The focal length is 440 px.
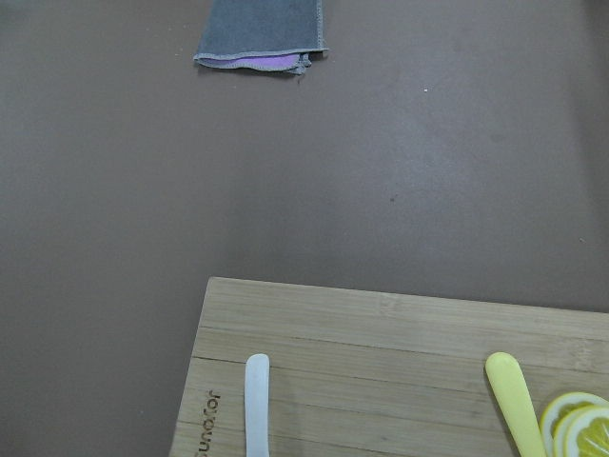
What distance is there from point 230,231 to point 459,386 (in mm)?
217

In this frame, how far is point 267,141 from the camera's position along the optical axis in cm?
41.9

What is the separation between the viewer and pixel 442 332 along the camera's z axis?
31.6 cm

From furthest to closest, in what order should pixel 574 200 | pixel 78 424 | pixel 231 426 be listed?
pixel 574 200 → pixel 78 424 → pixel 231 426

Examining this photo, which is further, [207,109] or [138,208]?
[207,109]

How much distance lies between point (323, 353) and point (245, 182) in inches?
6.75

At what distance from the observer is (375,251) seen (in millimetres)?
364

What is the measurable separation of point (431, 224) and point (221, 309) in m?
0.185

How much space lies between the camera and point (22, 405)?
34.4 cm

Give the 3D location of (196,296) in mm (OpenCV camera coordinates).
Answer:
(-91, 58, 365)

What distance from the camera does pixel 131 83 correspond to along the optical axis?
18.38 inches

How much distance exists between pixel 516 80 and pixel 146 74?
375 millimetres

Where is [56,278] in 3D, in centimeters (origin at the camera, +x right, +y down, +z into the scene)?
(-21.8, 4.5, 38.5)

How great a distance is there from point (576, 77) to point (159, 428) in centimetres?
47.1

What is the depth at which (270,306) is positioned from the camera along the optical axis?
0.338 m

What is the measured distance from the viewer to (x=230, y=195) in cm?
40.0

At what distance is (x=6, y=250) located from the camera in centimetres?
40.1

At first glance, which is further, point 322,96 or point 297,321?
point 322,96

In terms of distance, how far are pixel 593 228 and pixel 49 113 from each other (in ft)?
1.728

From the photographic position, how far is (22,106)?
18.54 inches

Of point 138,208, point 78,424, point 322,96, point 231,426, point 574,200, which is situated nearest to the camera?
point 231,426

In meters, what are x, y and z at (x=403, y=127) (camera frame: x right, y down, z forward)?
(0.091, -0.093, 0.410)

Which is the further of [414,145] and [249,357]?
[414,145]
